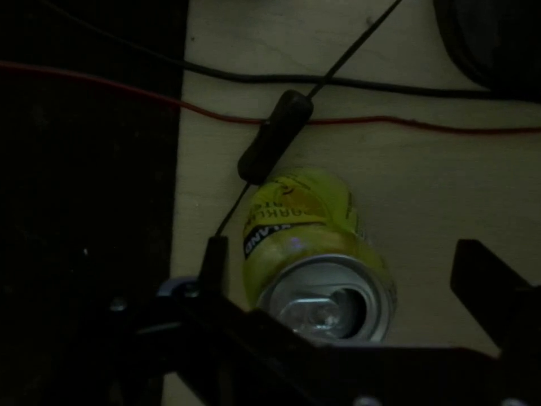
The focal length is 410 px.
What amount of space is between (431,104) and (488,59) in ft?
0.127

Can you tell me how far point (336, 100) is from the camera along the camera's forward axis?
9.72 inches

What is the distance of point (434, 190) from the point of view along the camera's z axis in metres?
0.265

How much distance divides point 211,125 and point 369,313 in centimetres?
15.2

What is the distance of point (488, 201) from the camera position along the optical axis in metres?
0.266

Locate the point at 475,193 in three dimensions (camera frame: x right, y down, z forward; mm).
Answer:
(130, -6, 264)

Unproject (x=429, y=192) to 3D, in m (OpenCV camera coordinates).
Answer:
(0.101, -0.007, 0.265)

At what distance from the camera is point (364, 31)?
0.233 m

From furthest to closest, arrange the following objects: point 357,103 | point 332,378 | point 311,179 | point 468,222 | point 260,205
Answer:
point 468,222 > point 357,103 > point 311,179 > point 260,205 > point 332,378

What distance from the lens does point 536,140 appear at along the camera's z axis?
251 millimetres

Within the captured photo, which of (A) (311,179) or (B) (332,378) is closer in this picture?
(B) (332,378)

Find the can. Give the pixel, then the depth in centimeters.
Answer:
(301, 239), 15.9 centimeters

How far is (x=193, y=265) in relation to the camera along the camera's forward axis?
29.0 centimetres

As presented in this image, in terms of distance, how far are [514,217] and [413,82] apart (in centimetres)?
11.3

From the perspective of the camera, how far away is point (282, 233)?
16.7cm

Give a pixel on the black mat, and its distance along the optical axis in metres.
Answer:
(42, 225), 0.281 metres

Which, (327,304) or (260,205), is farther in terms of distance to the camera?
(260,205)

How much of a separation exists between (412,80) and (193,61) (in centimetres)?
12.8

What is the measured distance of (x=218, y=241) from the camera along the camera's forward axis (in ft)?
0.494

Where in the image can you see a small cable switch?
(276, 137)
